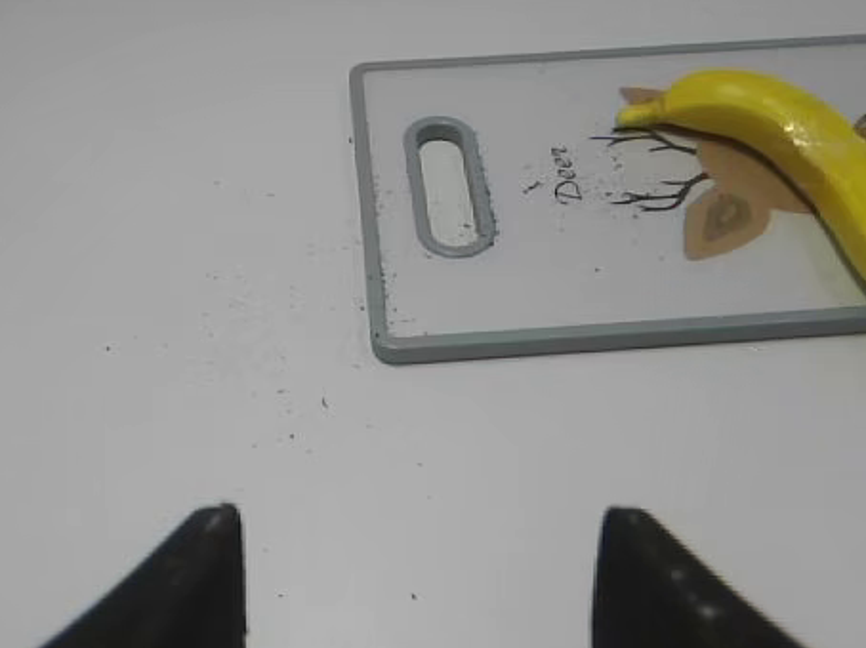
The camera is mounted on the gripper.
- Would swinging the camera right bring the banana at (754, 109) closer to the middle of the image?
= yes
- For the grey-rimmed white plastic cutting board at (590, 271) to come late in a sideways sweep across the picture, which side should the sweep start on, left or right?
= left
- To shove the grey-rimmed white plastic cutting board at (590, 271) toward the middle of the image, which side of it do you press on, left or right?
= right
